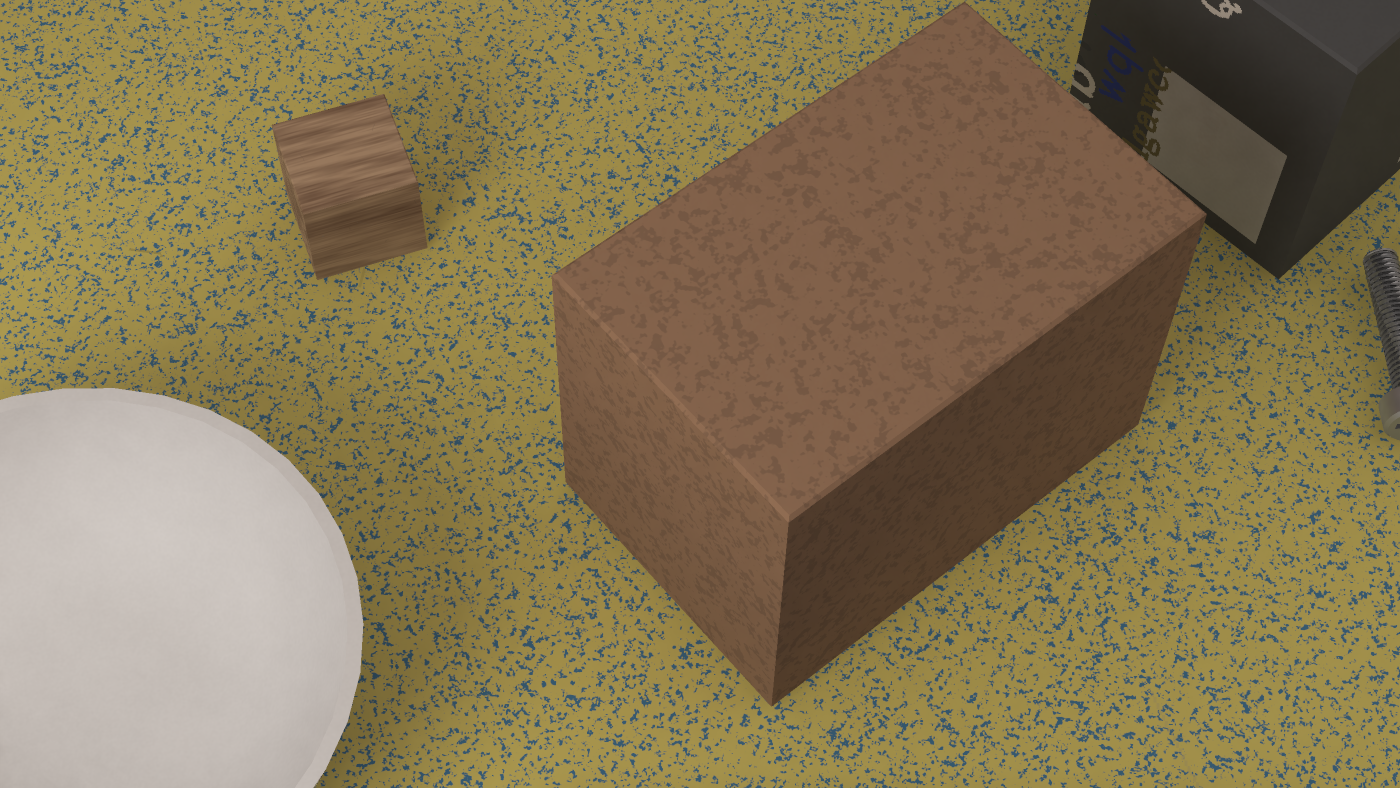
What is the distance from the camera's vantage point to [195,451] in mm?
505

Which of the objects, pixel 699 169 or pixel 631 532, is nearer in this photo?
pixel 631 532

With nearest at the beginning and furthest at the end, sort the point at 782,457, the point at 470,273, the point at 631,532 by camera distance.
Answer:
the point at 782,457 < the point at 631,532 < the point at 470,273

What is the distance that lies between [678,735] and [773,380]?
9.0cm

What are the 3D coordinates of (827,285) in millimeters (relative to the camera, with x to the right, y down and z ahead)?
(24, -20, 461)

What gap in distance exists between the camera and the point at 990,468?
49.1cm

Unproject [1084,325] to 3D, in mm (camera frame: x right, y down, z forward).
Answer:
(74, -13, 469)

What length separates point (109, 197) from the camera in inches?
22.40

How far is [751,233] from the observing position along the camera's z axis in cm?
46.7

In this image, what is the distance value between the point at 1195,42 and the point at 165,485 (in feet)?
0.784

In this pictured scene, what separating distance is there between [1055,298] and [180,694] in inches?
7.64

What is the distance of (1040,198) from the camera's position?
1.550 ft

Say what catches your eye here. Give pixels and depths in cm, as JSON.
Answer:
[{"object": "block", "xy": [351, 186], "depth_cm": 53.9}]

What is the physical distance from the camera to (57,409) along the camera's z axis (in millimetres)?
502

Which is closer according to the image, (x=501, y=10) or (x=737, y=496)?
(x=737, y=496)

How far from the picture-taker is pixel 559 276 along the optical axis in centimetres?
46.2

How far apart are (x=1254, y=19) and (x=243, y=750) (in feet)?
0.840

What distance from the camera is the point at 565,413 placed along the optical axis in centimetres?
50.3
